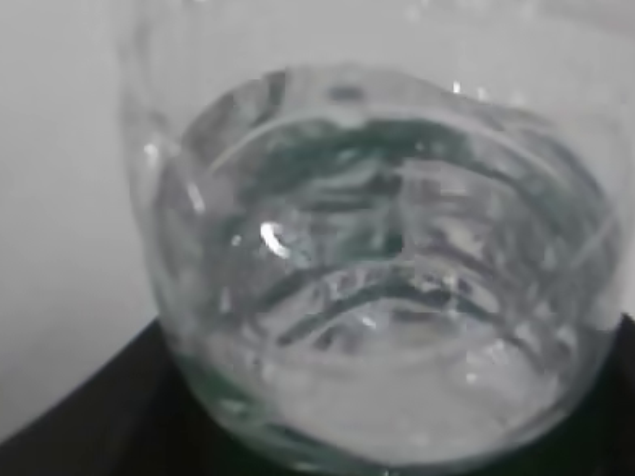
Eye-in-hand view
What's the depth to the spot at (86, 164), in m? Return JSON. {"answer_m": 0.377}
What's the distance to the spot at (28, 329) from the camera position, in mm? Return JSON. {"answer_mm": 311}
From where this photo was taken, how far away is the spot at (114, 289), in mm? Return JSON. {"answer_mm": 327}
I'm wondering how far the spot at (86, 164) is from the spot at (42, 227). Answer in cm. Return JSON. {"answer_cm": 4.2}
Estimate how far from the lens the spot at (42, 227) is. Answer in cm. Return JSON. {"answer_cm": 34.8}
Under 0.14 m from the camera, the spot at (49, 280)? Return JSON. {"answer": false}
